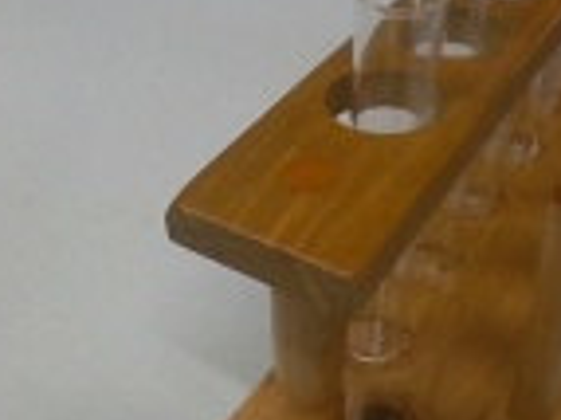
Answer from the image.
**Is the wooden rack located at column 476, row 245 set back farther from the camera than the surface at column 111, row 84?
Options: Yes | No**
No

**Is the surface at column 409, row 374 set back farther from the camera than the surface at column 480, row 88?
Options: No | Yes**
Yes

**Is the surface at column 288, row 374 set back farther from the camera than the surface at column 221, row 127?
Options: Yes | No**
No

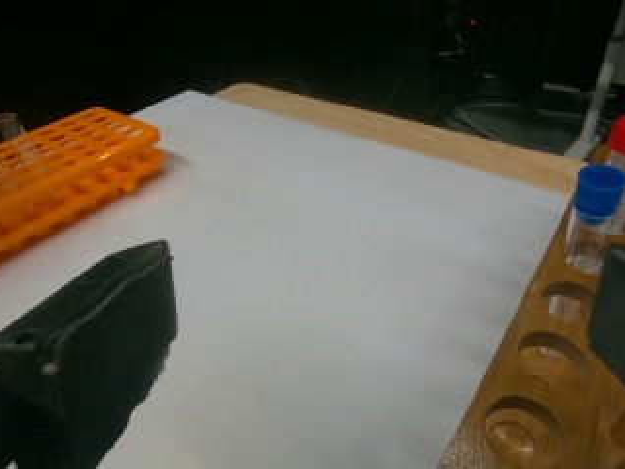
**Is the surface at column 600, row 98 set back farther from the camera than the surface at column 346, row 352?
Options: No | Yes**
Yes

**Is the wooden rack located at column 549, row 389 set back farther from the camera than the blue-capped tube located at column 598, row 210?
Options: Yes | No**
No

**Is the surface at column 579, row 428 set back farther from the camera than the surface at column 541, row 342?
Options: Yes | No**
No

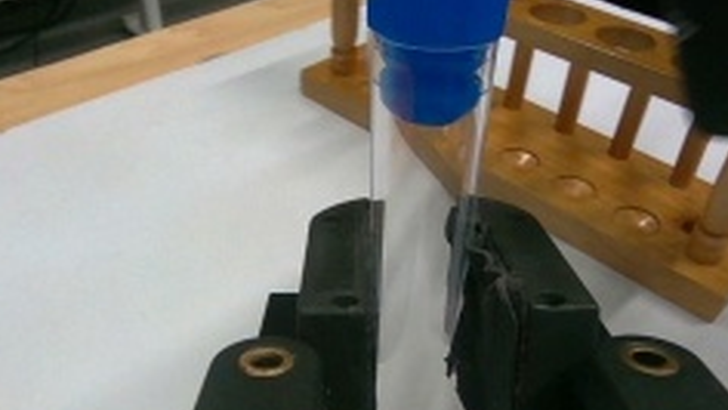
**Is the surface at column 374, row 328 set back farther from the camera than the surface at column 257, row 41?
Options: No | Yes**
No

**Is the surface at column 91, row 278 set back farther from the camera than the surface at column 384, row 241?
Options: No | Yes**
Yes

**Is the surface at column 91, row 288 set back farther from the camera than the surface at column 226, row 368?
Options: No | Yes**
Yes

